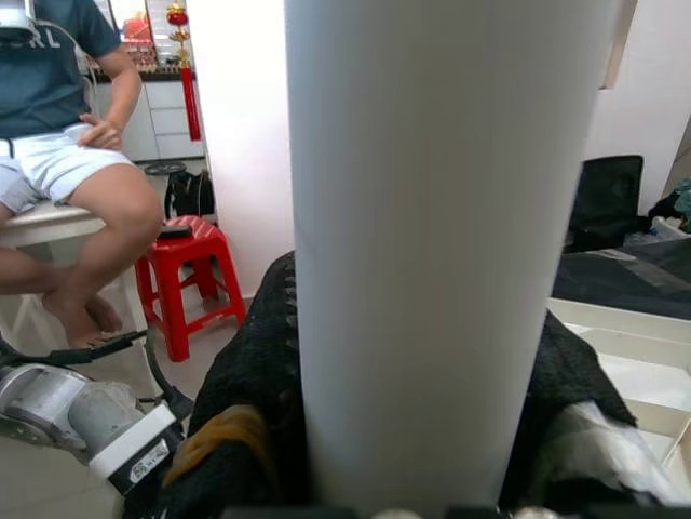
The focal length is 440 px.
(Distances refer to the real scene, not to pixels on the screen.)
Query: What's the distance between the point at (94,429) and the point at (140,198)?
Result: 864 millimeters
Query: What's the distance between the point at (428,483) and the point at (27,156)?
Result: 1229 millimeters
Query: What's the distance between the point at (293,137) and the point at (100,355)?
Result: 387 millimeters
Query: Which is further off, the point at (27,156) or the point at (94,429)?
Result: The point at (27,156)
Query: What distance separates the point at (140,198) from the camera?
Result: 1056 millimeters
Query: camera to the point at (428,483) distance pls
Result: 58 millimeters
